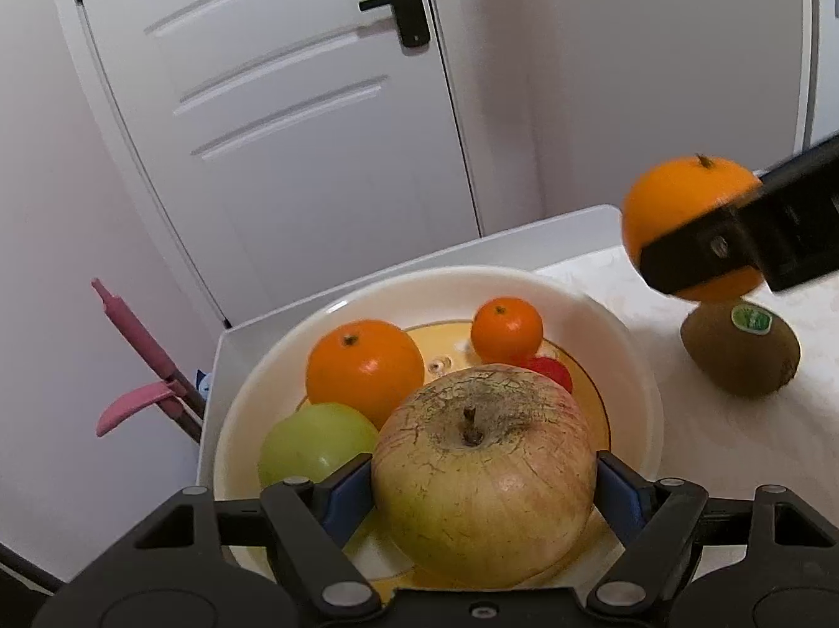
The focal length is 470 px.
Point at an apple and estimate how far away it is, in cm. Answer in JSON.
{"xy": [484, 474], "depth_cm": 11.4}
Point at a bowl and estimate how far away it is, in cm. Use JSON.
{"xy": [629, 350], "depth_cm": 20.2}
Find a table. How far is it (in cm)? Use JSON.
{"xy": [833, 452], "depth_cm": 17.5}
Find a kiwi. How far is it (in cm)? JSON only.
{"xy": [739, 349], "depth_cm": 19.4}
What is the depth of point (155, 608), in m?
0.05
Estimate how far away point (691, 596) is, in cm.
5.7
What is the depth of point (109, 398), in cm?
64.3
